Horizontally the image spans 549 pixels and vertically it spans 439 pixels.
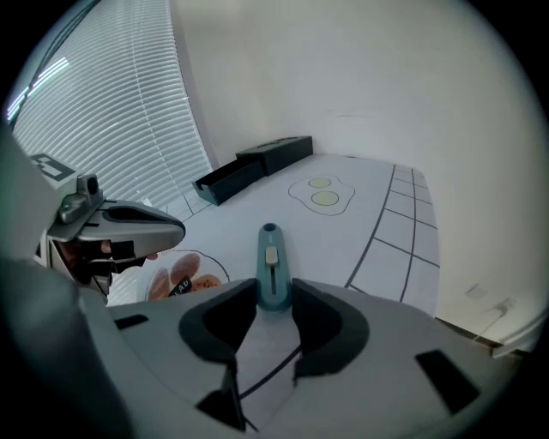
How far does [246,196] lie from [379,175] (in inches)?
11.66

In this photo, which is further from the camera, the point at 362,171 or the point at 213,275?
the point at 362,171

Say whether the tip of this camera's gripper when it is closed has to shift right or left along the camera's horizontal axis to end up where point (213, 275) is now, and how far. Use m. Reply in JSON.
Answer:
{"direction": "left", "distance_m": 0.066}

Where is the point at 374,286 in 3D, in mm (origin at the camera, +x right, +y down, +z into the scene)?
(89, 62, 91)

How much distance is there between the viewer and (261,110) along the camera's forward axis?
47.2cm

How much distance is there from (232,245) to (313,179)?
0.212 metres

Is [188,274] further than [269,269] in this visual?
Yes

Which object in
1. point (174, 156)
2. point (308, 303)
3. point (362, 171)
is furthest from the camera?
point (174, 156)

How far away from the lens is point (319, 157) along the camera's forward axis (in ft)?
1.274

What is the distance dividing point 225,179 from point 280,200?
0.128 metres

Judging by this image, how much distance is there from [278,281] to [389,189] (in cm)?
24.7

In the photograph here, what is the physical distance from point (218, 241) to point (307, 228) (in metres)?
0.129

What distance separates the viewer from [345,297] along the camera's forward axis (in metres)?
0.065

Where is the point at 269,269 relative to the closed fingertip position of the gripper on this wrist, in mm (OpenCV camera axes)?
(2, -6, 6)

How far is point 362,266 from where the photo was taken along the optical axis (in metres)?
0.109

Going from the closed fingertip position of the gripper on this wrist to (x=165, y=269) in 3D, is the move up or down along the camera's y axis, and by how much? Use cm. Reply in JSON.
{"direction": "down", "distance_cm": 2.5}

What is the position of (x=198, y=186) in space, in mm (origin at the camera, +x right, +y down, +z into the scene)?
(-193, -79, 295)

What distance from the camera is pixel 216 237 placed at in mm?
188

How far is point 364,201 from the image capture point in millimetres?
179

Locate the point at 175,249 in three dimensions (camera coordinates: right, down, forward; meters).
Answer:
(-0.168, 0.053, 0.184)

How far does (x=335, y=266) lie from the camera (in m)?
0.118

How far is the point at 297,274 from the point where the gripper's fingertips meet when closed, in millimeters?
32

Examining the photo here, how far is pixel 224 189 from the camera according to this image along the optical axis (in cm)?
26.5

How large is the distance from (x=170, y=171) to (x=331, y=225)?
52.5 centimetres

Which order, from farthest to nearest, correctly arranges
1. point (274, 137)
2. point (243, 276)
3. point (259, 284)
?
point (274, 137) → point (243, 276) → point (259, 284)

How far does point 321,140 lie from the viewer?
0.395 meters

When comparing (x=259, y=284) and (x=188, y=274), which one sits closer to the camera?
(x=259, y=284)
